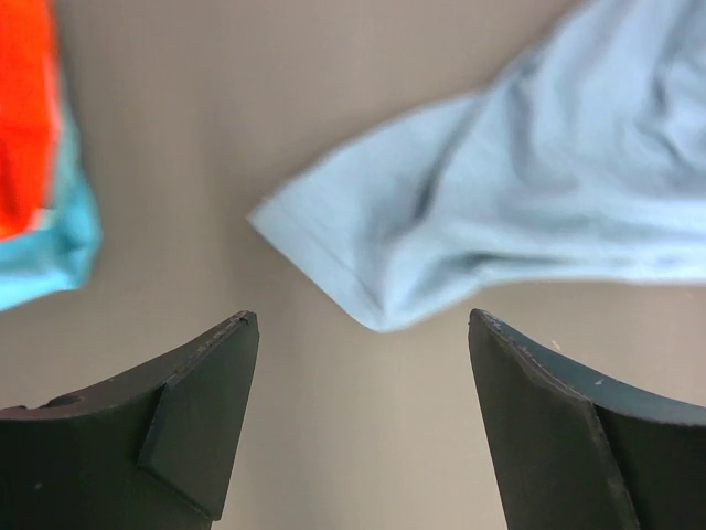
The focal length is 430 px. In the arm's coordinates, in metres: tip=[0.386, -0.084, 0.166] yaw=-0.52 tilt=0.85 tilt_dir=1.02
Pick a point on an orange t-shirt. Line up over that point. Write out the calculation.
Orange t-shirt: pixel (22, 110)
Going straight down, the gripper lands at: (356, 289)
Gap right in the image ≈ -0.190 m
Gap up in the image ≈ 0.107 m
Image right, in the arm's axes = (cos(yaw), sin(yaw)) = (cos(-0.52), sin(-0.52)) = (0.868, -0.497)
Image up, in the arm's axes = (-sin(yaw), cos(yaw)) = (0.497, 0.868)
Move = gap right · image right + gap up · image up = -0.190 · (0.868, -0.497) + 0.107 · (0.497, 0.868) = (-0.112, 0.187) m
Goal = tip + move = (0.386, -0.084) + (-0.112, 0.187) = (0.274, 0.103) m
Distance to move = √((-0.112)² + 0.187²) = 0.218 m
Already lined up (within 0.02 m)? 0.218 ≥ 0.02, so no
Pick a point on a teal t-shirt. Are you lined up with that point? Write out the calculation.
Teal t-shirt: pixel (44, 260)
Going straight down, the gripper lands at: (356, 289)
Gap right in the image ≈ -0.193 m
Gap up in the image ≈ 0.022 m
Image right, in the arm's axes = (cos(yaw), sin(yaw)) = (cos(-0.52), sin(-0.52)) = (0.868, -0.497)
Image up, in the arm's axes = (-sin(yaw), cos(yaw)) = (0.497, 0.868)
Move = gap right · image right + gap up · image up = -0.193 · (0.868, -0.497) + 0.022 · (0.497, 0.868) = (-0.157, 0.115) m
Goal = tip + move = (0.386, -0.084) + (-0.157, 0.115) = (0.229, 0.031) m
Distance to move = √((-0.157)² + 0.115²) = 0.195 m
Lined up (within 0.02 m)? 0.195 ≥ 0.02, so no
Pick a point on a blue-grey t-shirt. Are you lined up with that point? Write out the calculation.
Blue-grey t-shirt: pixel (530, 188)
Going straight down, the gripper lands at: (356, 289)
Gap right in the image ≈ 0.119 m
Gap up in the image ≈ 0.069 m
Image right, in the arm's axes = (cos(yaw), sin(yaw)) = (cos(-0.52), sin(-0.52)) = (0.868, -0.497)
Image up, in the arm's axes = (-sin(yaw), cos(yaw)) = (0.497, 0.868)
Move = gap right · image right + gap up · image up = 0.119 · (0.868, -0.497) + 0.069 · (0.497, 0.868) = (0.138, 0.001) m
Goal = tip + move = (0.386, -0.084) + (0.138, 0.001) = (0.524, -0.083) m
Distance to move = √(0.138² + 0.001²) = 0.138 m
Lined up (within 0.02 m)? 0.138 ≥ 0.02, so no
